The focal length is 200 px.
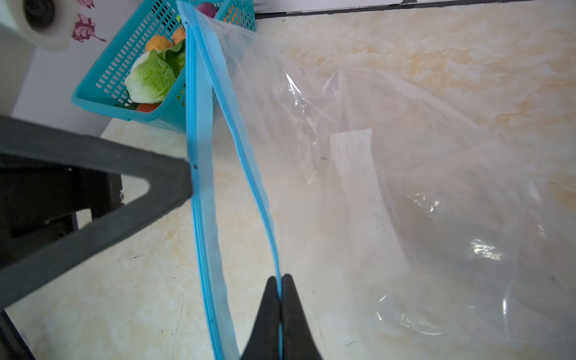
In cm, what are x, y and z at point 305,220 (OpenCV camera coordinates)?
(3.4, 6.2, 26.5)

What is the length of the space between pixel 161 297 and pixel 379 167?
1.124 feet

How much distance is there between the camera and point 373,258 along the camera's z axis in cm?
22.7

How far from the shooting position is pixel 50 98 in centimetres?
45.1

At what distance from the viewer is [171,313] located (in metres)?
0.272

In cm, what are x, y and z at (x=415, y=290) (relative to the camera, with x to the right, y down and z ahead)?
(13.9, 11.5, 20.6)

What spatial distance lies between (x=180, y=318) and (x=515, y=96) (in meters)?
0.495

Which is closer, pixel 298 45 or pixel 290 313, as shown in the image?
pixel 290 313

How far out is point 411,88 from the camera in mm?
290

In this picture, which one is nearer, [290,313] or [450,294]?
[290,313]

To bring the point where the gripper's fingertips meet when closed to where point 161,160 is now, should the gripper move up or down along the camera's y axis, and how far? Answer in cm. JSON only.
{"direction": "up", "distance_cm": 5.4}

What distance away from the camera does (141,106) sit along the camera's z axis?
384 millimetres

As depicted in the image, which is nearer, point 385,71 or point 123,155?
point 123,155

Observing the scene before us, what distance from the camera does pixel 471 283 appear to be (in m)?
0.195

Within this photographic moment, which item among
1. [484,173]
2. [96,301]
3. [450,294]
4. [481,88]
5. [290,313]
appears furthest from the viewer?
[96,301]

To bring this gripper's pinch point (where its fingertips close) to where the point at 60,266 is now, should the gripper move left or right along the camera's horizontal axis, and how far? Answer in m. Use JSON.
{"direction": "left", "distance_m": 0.070}

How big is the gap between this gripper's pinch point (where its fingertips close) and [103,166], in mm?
84

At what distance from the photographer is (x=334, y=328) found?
21.4 cm

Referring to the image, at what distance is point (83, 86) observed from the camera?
386 millimetres

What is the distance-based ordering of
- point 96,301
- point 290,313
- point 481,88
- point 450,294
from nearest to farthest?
point 290,313 → point 450,294 → point 481,88 → point 96,301

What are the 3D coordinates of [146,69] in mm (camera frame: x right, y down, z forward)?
(-229, -163, 348)

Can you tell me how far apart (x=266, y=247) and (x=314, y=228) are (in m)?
0.068

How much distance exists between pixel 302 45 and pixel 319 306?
1.333 feet

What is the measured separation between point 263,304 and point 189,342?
258mm

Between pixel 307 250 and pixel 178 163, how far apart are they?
0.680ft

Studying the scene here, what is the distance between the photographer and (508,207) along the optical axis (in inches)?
8.18

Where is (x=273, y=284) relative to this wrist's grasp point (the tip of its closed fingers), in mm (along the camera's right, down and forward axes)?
(-2, -6, -10)
